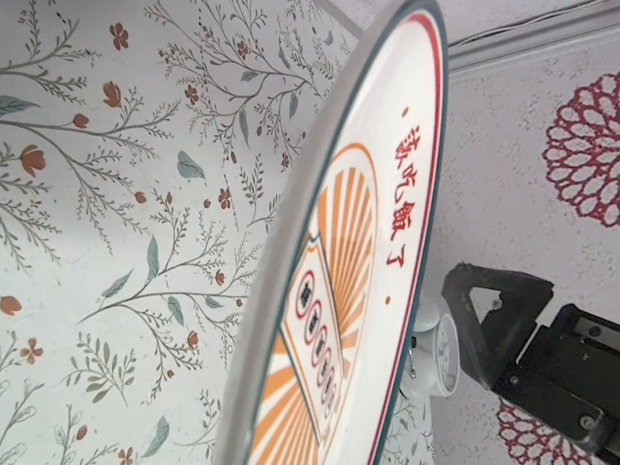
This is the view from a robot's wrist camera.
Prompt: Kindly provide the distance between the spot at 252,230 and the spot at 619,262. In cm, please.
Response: about 58.8cm

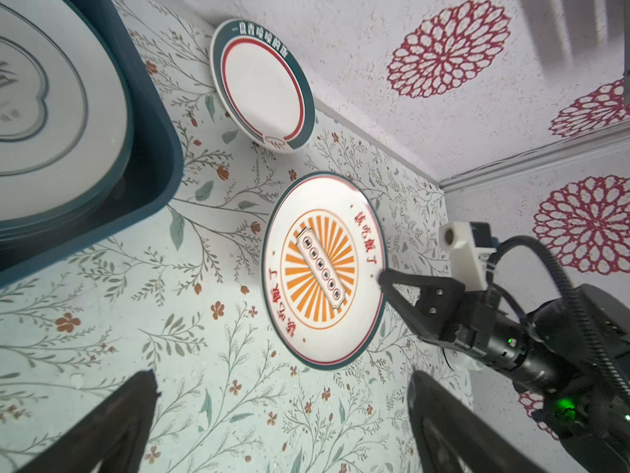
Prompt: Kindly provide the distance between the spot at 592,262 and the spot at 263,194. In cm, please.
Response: about 77.3cm

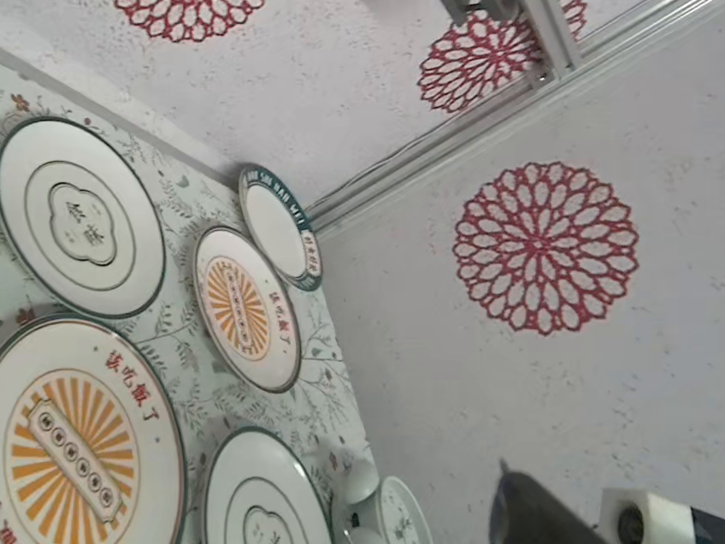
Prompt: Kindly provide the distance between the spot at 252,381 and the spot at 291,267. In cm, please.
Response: about 22.5cm

